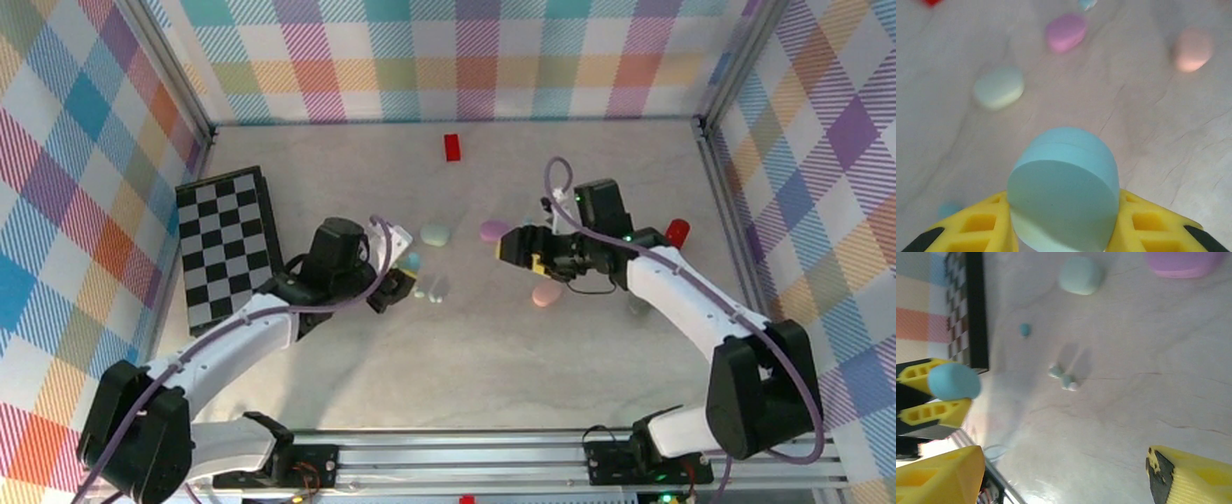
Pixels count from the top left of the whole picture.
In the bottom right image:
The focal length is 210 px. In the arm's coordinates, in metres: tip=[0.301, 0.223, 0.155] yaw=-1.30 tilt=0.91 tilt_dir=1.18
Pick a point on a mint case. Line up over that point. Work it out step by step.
Mint case: at (1078, 275)
Going straight down, the gripper lands at: (1173, 420)
Error right in the picture ~ -0.088 m
Error up in the picture ~ 0.165 m
Picture right, in the arm's axes = (cos(yaw), sin(yaw)) = (cos(-1.30), sin(-1.30)) = (0.267, -0.964)
Picture up, in the arm's axes = (-sin(yaw), cos(yaw)) = (0.964, 0.267)
Move = error right * picture right + error up * picture up = -0.088 * (0.267, -0.964) + 0.165 * (0.964, 0.267) = (0.136, 0.129) m
New position = tip + move = (0.301, 0.223) + (0.136, 0.129) = (0.437, 0.352) m
Distance to move = sqrt(0.136**2 + 0.129**2) = 0.187 m
Lined up to begin with (within 0.02 m)? 0.187 >= 0.02, so no
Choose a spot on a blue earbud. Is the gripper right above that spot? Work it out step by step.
Blue earbud: at (1024, 329)
Going straight down, the gripper lands at: (1173, 420)
Error right in the picture ~ -0.229 m
Error up in the picture ~ 0.134 m
Picture right, in the arm's axes = (cos(yaw), sin(yaw)) = (cos(-1.30), sin(-1.30)) = (0.267, -0.964)
Picture up, in the arm's axes = (-sin(yaw), cos(yaw)) = (0.964, 0.267)
Move = error right * picture right + error up * picture up = -0.229 * (0.267, -0.964) + 0.134 * (0.964, 0.267) = (0.068, 0.257) m
New position = tip + move = (0.301, 0.223) + (0.068, 0.257) = (0.369, 0.480) m
Distance to move = sqrt(0.068**2 + 0.257**2) = 0.266 m
Lined up (within 0.02 m)? 0.266 >= 0.02, so no
